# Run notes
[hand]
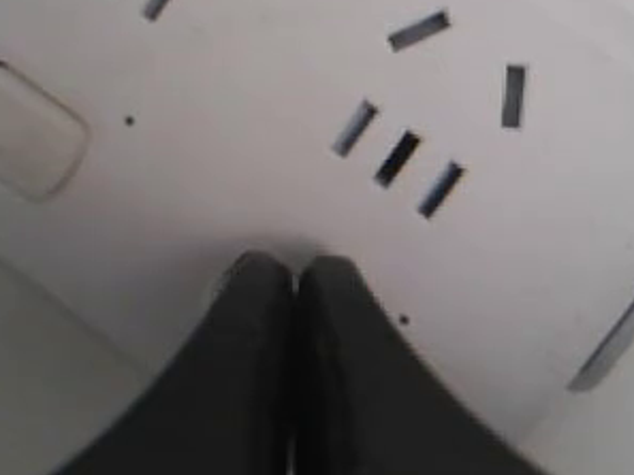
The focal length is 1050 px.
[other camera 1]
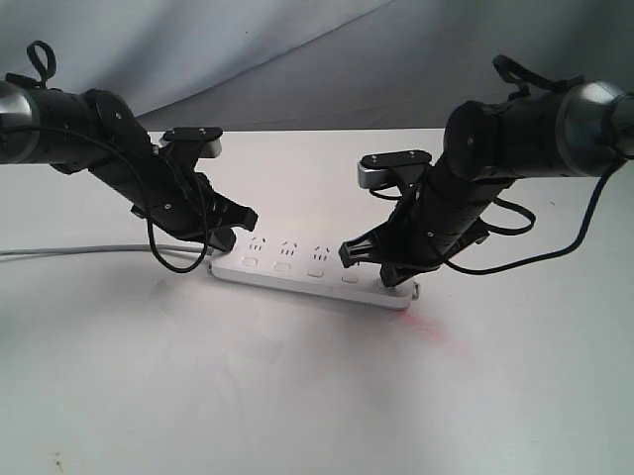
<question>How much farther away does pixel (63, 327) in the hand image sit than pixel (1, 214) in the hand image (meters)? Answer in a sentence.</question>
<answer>I'd say 0.023 m.</answer>
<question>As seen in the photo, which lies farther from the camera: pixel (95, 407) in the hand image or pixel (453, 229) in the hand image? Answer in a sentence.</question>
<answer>The more distant is pixel (95, 407) in the hand image.</answer>
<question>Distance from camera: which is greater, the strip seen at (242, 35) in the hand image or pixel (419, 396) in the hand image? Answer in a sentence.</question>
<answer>The strip seen at (242, 35) in the hand image, it's more distant.</answer>
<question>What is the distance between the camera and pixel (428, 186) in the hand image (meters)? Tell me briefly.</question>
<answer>Somewhere near 0.125 m.</answer>
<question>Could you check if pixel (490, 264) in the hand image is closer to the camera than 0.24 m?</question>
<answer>Yep.</answer>
